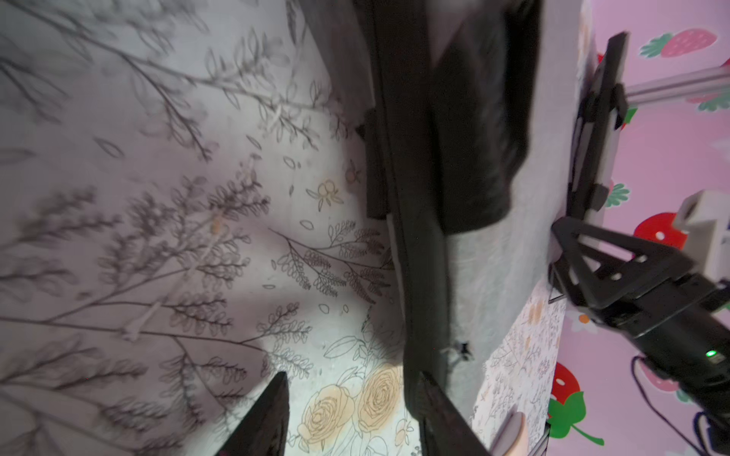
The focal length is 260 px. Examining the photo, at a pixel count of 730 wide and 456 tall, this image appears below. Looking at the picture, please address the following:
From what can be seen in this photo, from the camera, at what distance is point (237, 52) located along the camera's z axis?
0.08m

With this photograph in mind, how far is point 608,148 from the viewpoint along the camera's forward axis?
0.39 metres

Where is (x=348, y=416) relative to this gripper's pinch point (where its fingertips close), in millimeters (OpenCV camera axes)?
(-4, 36, 36)

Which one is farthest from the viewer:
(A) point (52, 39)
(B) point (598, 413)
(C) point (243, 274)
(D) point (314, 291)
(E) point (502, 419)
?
(B) point (598, 413)

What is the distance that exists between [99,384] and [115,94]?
0.234 feet

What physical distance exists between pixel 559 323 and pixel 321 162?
625 millimetres

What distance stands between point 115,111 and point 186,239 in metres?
0.04

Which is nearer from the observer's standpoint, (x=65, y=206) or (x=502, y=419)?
(x=65, y=206)

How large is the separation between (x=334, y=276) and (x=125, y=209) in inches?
2.97

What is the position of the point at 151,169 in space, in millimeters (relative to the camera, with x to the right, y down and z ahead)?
(-57, -18, 71)

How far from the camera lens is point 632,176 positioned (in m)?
0.57

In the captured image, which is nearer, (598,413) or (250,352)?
(250,352)

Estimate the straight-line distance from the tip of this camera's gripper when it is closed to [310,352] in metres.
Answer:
0.03

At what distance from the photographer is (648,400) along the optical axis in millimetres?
487

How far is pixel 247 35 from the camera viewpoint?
8.3 cm

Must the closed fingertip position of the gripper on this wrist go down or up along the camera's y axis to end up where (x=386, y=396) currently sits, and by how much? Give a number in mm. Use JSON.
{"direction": "down", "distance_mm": 39}

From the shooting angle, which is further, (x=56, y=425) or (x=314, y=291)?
(x=314, y=291)

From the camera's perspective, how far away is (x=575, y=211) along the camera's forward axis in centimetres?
38.6

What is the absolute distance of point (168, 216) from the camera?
74 millimetres

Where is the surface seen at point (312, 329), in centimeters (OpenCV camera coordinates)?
(-1.9, 3.8, 11.1)

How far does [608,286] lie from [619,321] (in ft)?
0.09

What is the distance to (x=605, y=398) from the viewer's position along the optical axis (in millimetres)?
530

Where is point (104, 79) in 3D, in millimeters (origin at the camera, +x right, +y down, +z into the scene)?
(-62, -37, 63)

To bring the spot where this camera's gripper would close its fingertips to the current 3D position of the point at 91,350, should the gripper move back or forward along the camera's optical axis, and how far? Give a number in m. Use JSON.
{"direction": "back", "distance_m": 0.029}

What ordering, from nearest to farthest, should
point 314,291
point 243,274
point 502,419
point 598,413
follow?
1. point 243,274
2. point 314,291
3. point 502,419
4. point 598,413

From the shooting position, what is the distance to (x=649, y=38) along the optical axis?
47.5 centimetres
